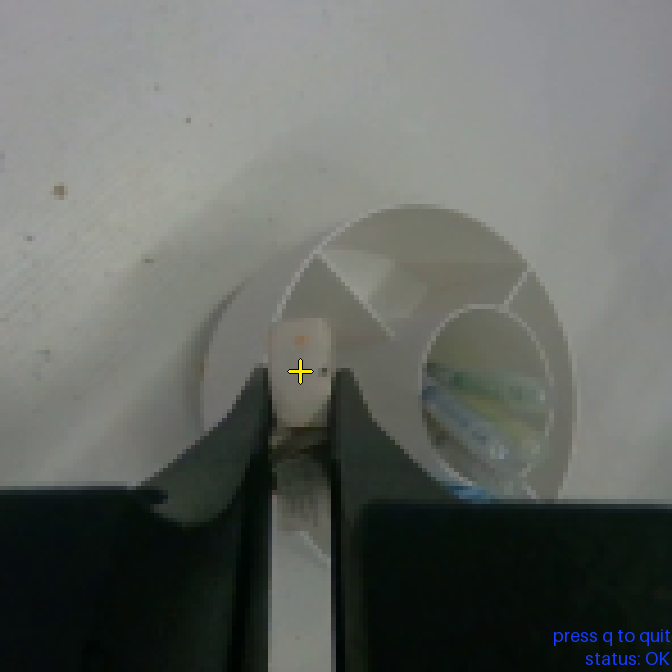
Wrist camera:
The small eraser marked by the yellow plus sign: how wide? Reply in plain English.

The small eraser marked by the yellow plus sign: about 1.3 centimeters.

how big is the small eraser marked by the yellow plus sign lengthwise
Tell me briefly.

2.3 centimeters.

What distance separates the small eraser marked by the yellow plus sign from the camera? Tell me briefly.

12.6 centimeters.

